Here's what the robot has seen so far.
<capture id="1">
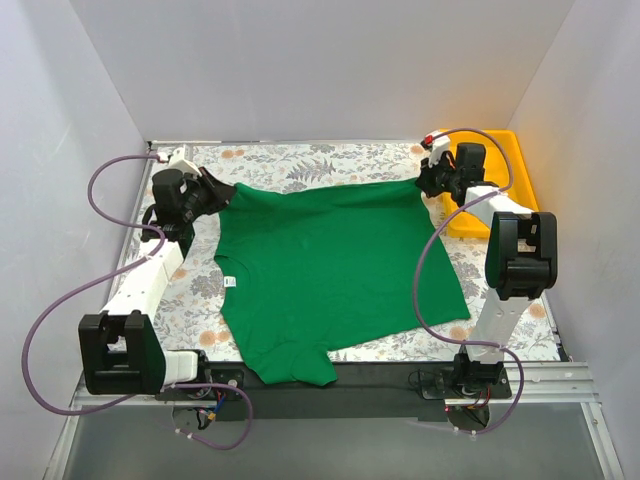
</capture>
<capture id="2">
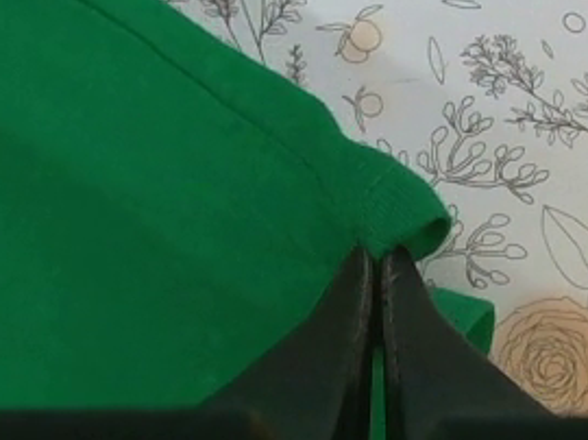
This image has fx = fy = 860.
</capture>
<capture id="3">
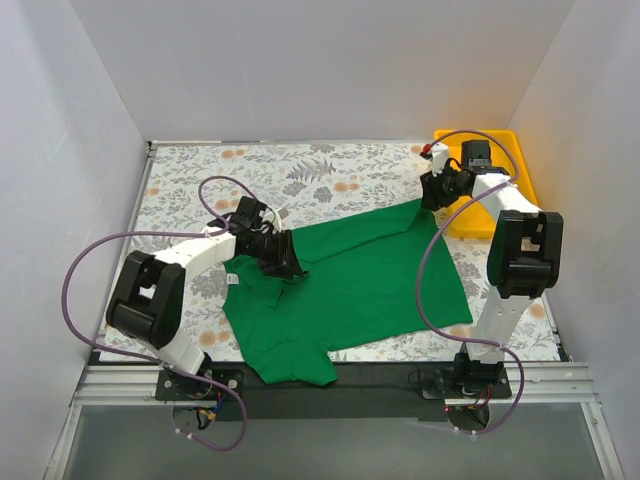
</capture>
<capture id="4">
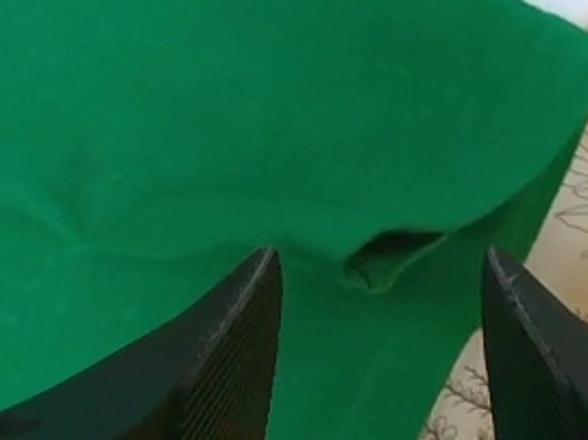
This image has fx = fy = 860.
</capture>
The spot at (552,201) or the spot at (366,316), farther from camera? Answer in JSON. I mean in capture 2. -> {"estimate": "spot at (552,201)"}
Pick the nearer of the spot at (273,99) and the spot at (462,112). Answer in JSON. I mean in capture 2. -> {"estimate": "spot at (273,99)"}
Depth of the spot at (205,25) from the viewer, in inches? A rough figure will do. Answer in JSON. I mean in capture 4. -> {"estimate_in": 8}
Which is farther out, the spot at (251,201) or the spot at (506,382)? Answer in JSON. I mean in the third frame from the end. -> {"estimate": "spot at (251,201)"}
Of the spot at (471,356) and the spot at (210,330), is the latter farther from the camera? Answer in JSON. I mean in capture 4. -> {"estimate": false}
